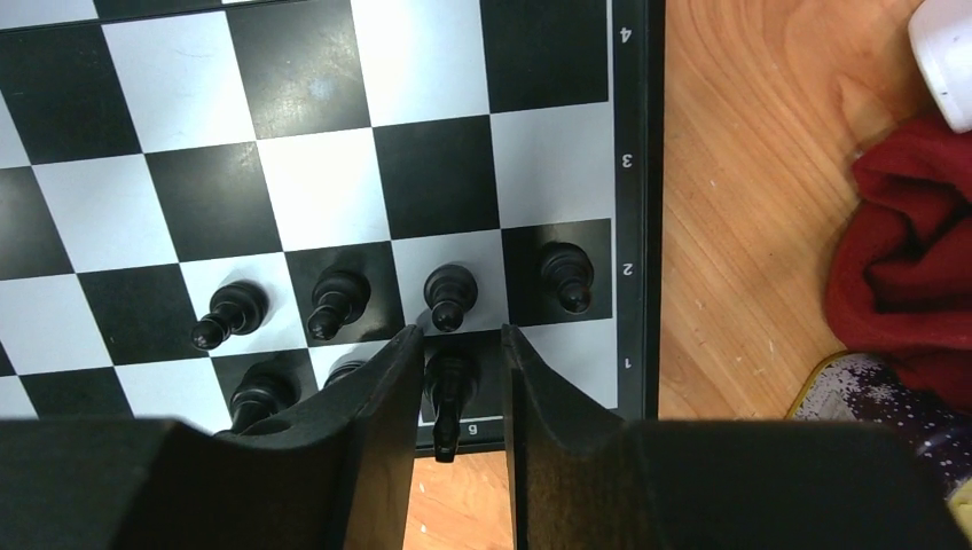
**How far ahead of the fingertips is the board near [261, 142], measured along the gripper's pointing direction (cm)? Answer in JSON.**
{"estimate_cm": 3.0}

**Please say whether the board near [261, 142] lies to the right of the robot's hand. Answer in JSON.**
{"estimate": false}

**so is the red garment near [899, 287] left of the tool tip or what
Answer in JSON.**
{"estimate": false}

